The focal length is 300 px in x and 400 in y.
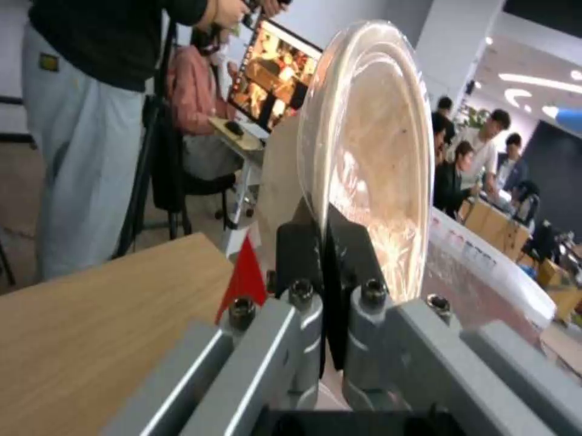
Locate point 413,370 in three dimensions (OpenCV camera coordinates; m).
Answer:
(0.033, 0.030, 0.079)

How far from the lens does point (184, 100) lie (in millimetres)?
1633

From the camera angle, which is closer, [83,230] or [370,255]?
[370,255]

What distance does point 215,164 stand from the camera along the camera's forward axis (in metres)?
1.738

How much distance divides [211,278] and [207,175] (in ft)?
3.858

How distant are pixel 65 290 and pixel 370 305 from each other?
53.9cm

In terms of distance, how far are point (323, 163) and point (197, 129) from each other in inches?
64.86

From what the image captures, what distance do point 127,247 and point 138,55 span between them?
52.5 cm

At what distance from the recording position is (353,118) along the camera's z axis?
18.7 cm

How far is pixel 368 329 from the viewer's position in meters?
0.091

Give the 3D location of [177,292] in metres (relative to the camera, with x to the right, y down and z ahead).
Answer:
(-0.213, 0.105, 0.568)

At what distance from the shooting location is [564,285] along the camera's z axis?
10.972 ft

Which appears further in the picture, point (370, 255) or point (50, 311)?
point (50, 311)

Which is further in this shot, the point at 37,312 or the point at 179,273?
the point at 179,273

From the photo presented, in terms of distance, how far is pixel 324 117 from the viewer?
12.8 centimetres

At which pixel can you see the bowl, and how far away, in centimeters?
(370, 151), 20.5 centimeters

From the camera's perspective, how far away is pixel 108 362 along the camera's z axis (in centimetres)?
41.6

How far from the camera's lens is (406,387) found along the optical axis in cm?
8.3
